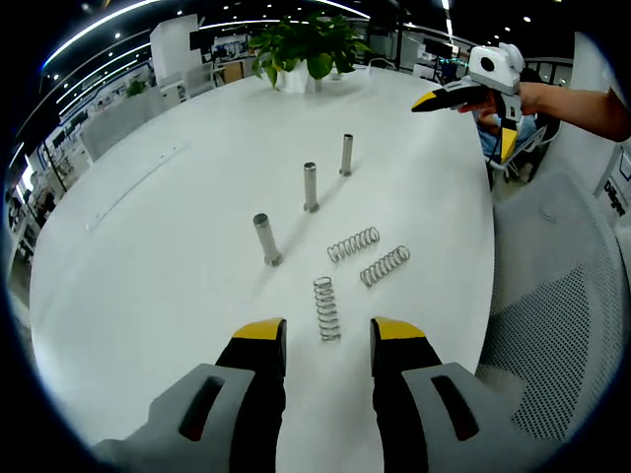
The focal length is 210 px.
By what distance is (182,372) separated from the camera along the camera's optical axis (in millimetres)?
115

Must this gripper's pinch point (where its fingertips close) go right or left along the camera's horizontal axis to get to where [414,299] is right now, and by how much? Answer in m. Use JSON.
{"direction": "right", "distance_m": 0.078}

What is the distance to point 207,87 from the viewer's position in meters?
2.042

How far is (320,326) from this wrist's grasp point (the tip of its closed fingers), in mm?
42

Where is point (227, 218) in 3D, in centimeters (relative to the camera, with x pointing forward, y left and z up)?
(22.4, 11.2, 1.4)

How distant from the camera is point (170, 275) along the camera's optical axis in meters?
0.173

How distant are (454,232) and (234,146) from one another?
1.237 feet

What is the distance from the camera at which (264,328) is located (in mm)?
93

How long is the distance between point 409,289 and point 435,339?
54 mm

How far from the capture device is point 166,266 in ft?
0.587

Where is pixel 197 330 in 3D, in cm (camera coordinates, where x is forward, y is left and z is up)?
(14.2, 11.0, -8.7)

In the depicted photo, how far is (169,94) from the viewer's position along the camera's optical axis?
163.1cm

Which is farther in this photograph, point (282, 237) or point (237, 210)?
point (237, 210)

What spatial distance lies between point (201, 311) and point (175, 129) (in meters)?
0.562

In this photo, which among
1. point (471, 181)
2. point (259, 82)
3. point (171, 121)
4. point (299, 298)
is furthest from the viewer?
point (259, 82)

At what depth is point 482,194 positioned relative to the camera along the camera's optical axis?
0.271m

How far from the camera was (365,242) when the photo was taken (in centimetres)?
20.6

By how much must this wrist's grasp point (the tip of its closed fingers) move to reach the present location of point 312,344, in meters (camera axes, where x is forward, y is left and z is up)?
(0.029, 0.013, -0.029)

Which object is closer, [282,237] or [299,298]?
[299,298]

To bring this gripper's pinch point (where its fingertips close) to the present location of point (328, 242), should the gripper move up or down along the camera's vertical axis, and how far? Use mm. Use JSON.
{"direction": "up", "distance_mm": 46}

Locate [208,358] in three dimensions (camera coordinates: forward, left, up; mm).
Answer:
(128, 95, -105)

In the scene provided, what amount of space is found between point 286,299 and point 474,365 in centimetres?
18.6

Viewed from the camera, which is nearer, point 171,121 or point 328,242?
point 328,242

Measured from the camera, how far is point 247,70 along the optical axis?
3.112 metres

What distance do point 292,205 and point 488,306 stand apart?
0.248 metres

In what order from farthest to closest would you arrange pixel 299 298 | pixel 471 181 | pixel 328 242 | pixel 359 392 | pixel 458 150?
pixel 458 150 → pixel 471 181 → pixel 328 242 → pixel 299 298 → pixel 359 392

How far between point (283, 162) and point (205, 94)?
2.912ft
